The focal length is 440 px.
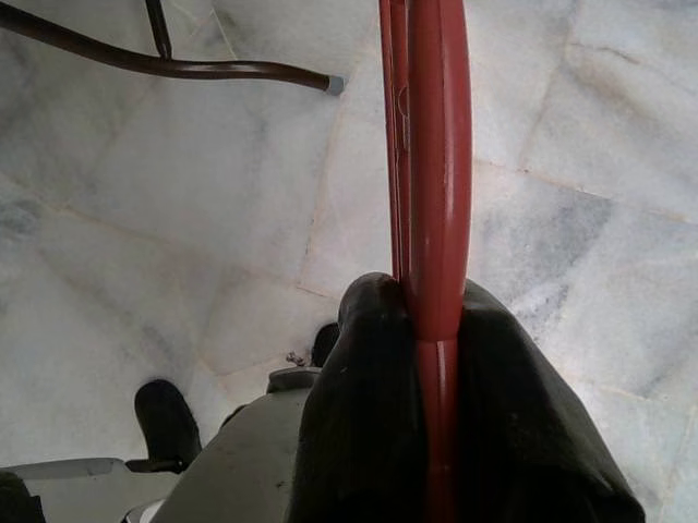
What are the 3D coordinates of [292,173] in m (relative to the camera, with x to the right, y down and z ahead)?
(-0.081, -0.122, 0.633)

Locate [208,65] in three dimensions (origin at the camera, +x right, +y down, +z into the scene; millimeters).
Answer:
(-163, -225, 512)

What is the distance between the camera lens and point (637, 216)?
0.626 m

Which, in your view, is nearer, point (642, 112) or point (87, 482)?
point (87, 482)

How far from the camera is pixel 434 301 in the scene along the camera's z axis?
6.7 cm

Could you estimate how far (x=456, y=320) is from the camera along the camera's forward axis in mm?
69

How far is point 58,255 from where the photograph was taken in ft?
2.093

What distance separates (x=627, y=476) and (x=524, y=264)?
0.328 metres

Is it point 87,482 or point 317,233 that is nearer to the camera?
point 87,482

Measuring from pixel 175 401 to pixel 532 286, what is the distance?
52.7 centimetres

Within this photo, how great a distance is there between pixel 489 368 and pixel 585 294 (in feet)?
2.118

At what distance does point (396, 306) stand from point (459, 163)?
24 millimetres

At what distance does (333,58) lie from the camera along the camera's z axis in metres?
0.635

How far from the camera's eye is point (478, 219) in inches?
24.74

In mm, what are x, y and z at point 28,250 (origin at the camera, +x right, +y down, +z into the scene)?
(-464, -14, 639)

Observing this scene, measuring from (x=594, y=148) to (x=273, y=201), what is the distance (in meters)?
0.464

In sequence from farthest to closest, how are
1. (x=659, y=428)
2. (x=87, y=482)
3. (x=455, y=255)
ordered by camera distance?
(x=659, y=428)
(x=87, y=482)
(x=455, y=255)

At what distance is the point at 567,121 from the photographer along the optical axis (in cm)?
63.0

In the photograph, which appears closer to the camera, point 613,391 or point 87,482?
point 87,482

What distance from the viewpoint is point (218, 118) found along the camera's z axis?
25.12 inches

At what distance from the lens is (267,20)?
2.100ft

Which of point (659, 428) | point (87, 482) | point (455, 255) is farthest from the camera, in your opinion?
point (659, 428)

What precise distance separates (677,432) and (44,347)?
0.902 m
